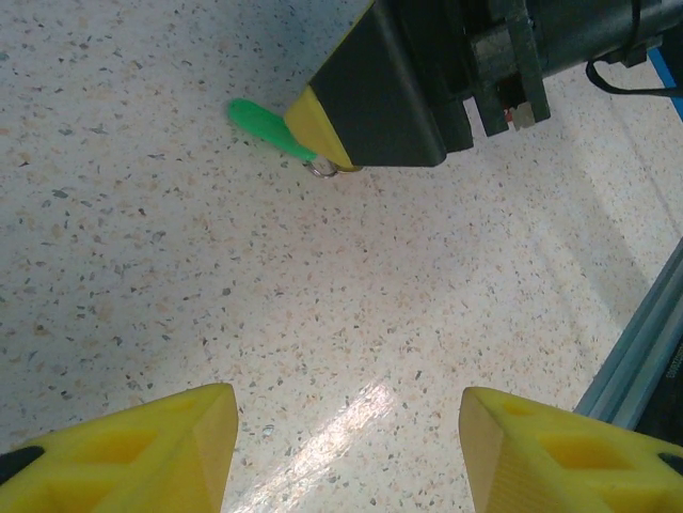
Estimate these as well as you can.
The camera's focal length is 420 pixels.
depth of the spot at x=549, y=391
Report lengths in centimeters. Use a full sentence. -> The depth of the spot at x=549, y=391 is 26.7 cm.
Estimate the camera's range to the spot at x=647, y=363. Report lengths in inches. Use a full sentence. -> Seen from the camera, the spot at x=647, y=363 lies at a depth of 13.1 in.
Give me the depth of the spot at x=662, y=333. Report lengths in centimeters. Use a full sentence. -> From the viewpoint of this photo, the spot at x=662, y=333 is 35.3 cm away.
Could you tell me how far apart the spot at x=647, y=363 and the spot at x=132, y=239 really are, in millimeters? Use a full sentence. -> The distance separating the spot at x=647, y=363 and the spot at x=132, y=239 is roughly 383 mm.
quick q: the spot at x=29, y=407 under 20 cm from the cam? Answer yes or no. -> yes
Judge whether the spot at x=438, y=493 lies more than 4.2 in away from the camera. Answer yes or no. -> yes
